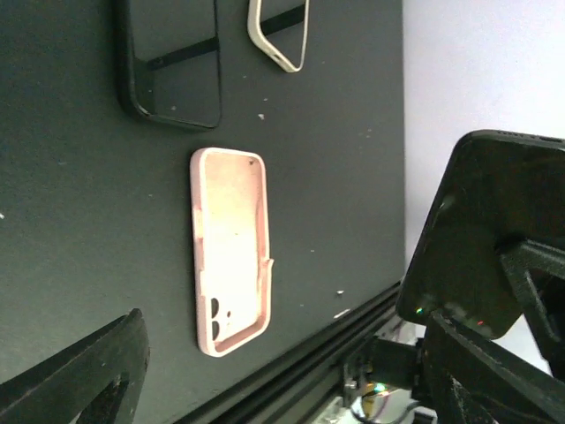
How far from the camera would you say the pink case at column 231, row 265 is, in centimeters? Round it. 27 cm.
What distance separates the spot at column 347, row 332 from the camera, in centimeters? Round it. 47 cm.
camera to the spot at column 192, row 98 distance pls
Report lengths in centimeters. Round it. 23 cm.
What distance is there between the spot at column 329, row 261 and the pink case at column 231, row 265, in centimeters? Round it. 18 cm.
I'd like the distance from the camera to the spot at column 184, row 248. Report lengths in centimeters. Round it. 24 cm.
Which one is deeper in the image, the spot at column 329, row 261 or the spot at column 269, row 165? The spot at column 329, row 261.
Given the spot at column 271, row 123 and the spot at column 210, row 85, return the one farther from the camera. The spot at column 271, row 123.
